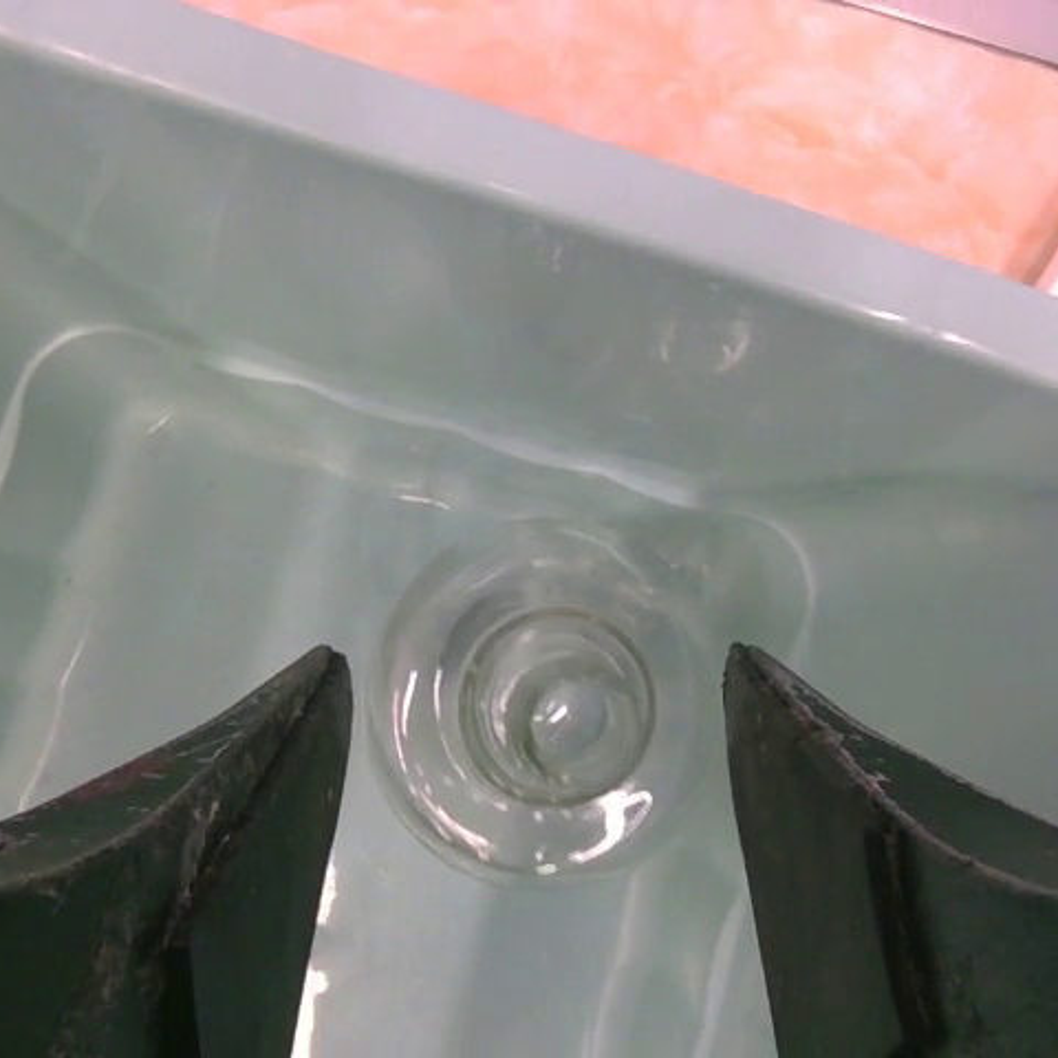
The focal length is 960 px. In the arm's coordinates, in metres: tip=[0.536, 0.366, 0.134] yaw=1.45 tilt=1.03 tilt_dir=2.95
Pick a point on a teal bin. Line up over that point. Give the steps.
Teal bin: pixel (153, 325)
Going straight down, the gripper lands at: (500, 674)
Gap right in the image ~ -0.074 m
Gap up in the image ~ 0.067 m
Image right, in the arm's axes = (cos(yaw), sin(yaw)) = (cos(1.45), sin(1.45)) = (0.121, 0.993)
Image up, in the arm's axes = (-sin(yaw), cos(yaw)) = (-0.993, 0.121)
Move = gap right * image right + gap up * image up = -0.074 * (0.121, 0.993) + 0.067 * (-0.993, 0.121) = (-0.075, -0.065) m
Target = tip + move = (0.536, 0.366) + (-0.075, -0.065) = (0.461, 0.301) m
Distance to move = sqrt((-0.075)**2 + (-0.065)**2) = 0.099 m
Lined up already (within 0.02 m)? 0.099 >= 0.02, so no
